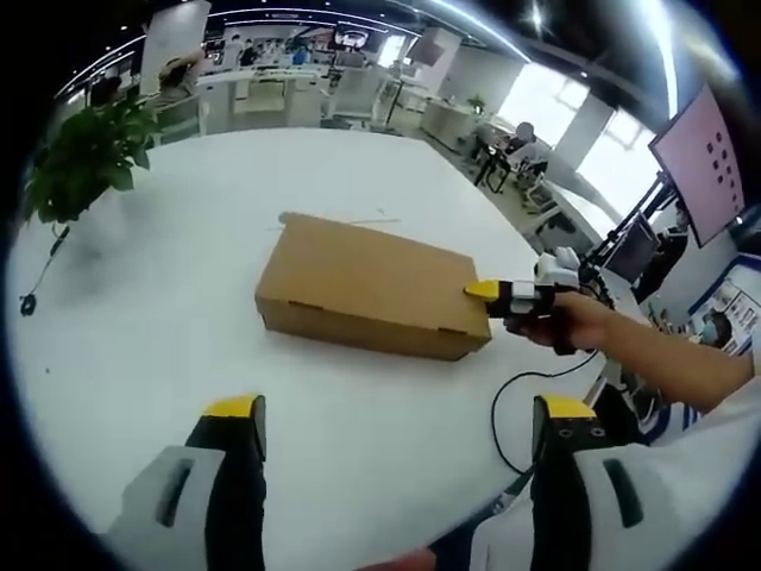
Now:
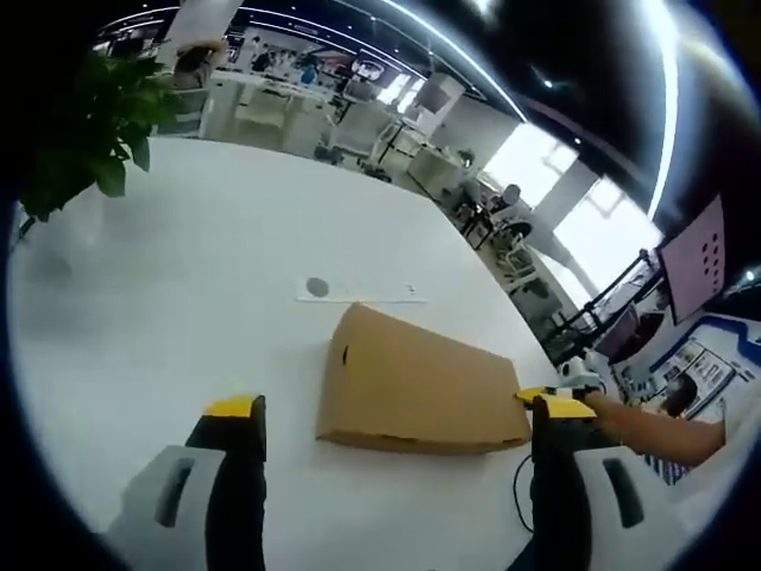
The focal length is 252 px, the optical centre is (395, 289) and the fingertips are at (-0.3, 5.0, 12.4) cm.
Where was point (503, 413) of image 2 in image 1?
[453, 303]
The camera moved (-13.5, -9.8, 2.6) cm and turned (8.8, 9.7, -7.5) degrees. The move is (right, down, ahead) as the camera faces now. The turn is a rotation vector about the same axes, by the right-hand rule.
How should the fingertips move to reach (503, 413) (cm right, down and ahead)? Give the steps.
Match in image 1: (453, 303)
Lens distortion: too large to triangulate
Depth by eye ≈ 29.6 cm
Right of the camera ≈ 15.1 cm
Down from the camera ≈ 17.2 cm
Offset = (right, down, depth) - fingertips = (15.1, 17.2, 29.6) - (-0.3, 5.0, 12.4) = (15.4, 12.2, 17.2) cm
Between the fingers? no
